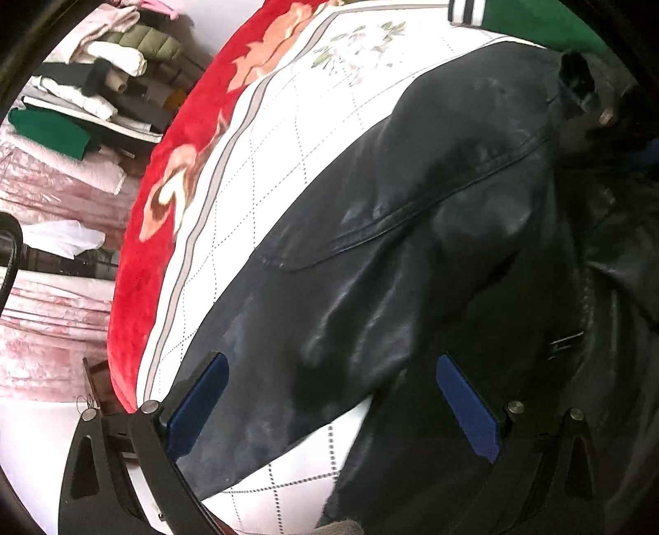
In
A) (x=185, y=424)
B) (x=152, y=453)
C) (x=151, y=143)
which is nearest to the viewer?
(x=152, y=453)

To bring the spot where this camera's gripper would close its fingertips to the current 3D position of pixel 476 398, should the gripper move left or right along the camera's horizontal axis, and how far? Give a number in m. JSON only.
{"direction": "right", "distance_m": 0.050}

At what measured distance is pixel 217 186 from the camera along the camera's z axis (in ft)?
1.045

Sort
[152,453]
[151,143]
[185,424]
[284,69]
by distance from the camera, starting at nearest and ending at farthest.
[152,453]
[185,424]
[284,69]
[151,143]

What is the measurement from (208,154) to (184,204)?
88mm

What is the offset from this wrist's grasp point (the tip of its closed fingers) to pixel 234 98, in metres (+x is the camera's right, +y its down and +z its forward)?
(-0.179, -0.359, 0.218)

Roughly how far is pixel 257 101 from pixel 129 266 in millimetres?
383

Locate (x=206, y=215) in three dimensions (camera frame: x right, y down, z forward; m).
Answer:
(-0.179, -0.090, 0.319)

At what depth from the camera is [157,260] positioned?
35.3 cm

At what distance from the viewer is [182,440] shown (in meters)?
0.061

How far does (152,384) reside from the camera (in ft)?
1.054

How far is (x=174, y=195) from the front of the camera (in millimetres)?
353

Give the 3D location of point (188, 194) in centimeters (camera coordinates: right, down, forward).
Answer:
(-22.9, -13.4, 34.0)

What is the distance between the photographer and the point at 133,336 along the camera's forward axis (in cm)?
35.4

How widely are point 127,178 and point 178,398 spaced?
5.179 ft

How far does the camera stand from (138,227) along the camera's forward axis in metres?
0.385

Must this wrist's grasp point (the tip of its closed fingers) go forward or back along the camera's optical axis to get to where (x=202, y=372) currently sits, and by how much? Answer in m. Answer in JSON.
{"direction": "back", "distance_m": 0.040}

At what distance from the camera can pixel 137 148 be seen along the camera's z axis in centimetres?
88.2

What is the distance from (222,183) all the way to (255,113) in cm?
12.4

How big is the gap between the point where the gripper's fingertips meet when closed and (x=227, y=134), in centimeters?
36.6

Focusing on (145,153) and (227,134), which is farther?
(145,153)

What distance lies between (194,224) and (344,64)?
327mm

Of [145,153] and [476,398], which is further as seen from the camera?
[145,153]

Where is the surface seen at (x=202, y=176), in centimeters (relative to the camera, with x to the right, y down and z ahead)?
(-20.4, -15.9, 33.4)

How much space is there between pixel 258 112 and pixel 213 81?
23.2cm

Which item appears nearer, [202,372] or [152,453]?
[152,453]

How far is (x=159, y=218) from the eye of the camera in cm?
36.2
